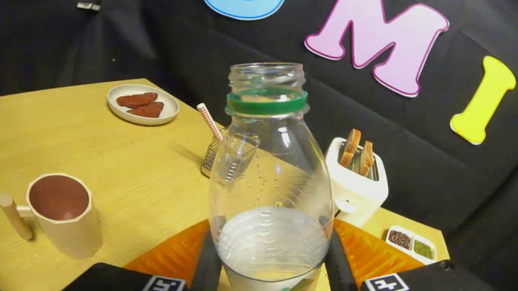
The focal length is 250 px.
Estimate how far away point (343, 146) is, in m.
0.489
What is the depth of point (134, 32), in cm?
82.7
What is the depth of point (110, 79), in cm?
90.2
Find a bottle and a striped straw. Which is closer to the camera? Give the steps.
Bottle: pixel (273, 208), depth: about 9.4 cm
Striped straw: pixel (202, 108), depth: about 41.8 cm
Comparison: 9.4 < 41.8
Closer to the camera: bottle
